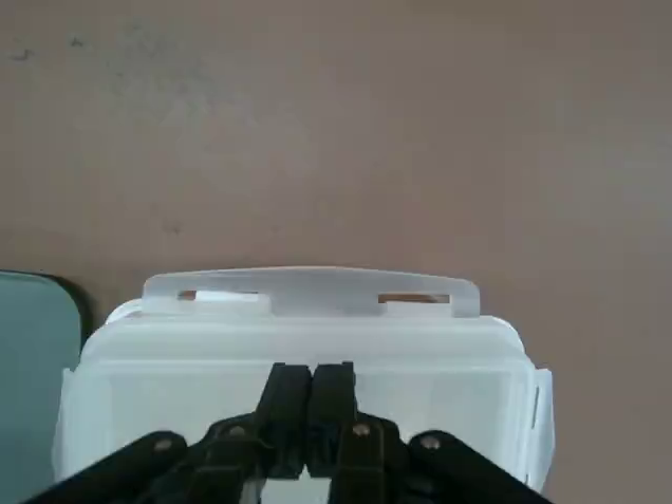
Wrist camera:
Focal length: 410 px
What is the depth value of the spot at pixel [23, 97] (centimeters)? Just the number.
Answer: 27.4
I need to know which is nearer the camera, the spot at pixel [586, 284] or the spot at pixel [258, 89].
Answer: spot at pixel [258, 89]
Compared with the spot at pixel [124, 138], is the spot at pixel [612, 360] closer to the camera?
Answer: no
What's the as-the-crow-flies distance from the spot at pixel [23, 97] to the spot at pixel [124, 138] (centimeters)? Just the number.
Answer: 6.7
